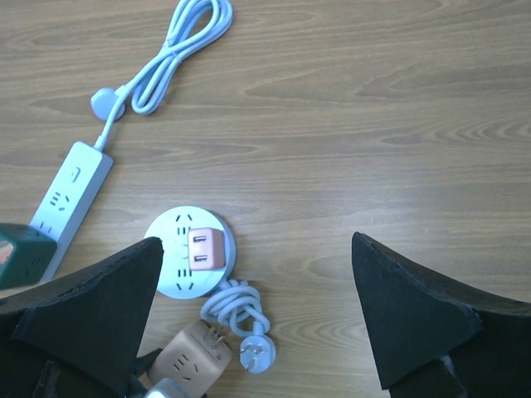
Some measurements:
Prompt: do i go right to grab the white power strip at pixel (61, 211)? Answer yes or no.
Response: No

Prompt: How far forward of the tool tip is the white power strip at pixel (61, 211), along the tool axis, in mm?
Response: 155 mm

